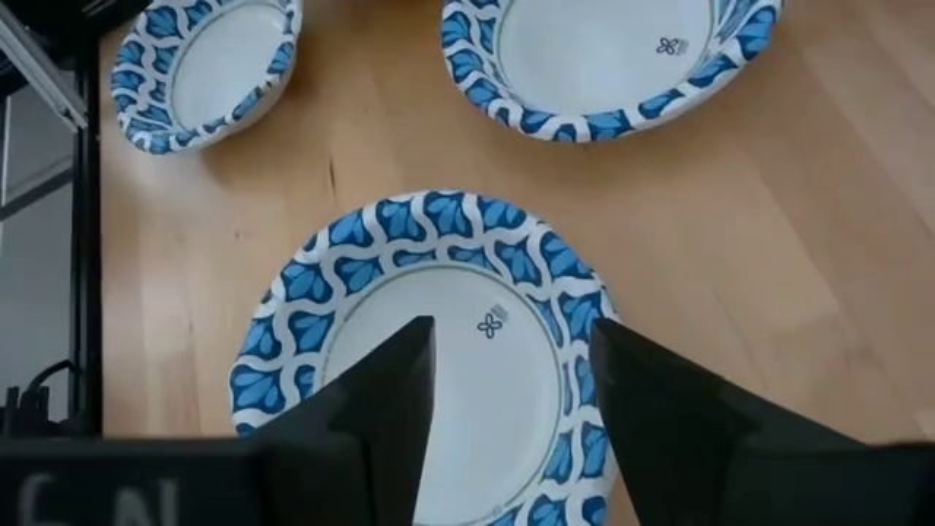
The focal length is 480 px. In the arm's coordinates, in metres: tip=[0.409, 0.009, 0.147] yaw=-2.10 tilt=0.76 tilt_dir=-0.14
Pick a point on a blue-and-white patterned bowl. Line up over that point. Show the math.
Blue-and-white patterned bowl: pixel (443, 254)
Spot straight below the gripper: (592, 390)
Offset right in the image ≈ -0.068 m
Offset up in the image ≈ 0.068 m
Image right, in the arm's axes = (cos(yaw), sin(yaw)) = (cos(-2.10), sin(-2.10)) = (-0.505, -0.863)
Image up, in the arm's axes = (-sin(yaw), cos(yaw)) = (0.863, -0.505)
Move = offset right × image right + offset up × image up = -0.068 × (-0.505, -0.863) + 0.068 × (0.863, -0.505) = (0.093, 0.024) m
Target = tip + move = (0.409, 0.009) + (0.093, 0.024) = (0.502, 0.033) m
Length of the move = √(0.093² + 0.024²) = 0.096 m
Lined up before moving (within 0.02 m)? 0.096 ≥ 0.02, so no
